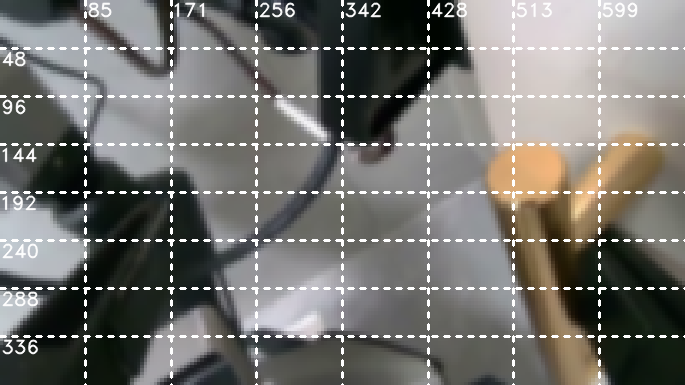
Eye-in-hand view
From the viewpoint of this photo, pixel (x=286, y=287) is 100.0 centimeters away.
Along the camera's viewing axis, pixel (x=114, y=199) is 47.1 centimeters out.
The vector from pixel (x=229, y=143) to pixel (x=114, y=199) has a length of 27.7 centimeters.
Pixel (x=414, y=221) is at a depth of 96.8 centimeters.
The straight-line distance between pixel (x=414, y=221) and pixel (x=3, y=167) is 73.6 centimeters.
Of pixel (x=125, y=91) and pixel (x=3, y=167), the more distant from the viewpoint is pixel (x=125, y=91).
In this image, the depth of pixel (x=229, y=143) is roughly 72.9 centimeters.
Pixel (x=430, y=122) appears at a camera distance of 82.9 centimeters.
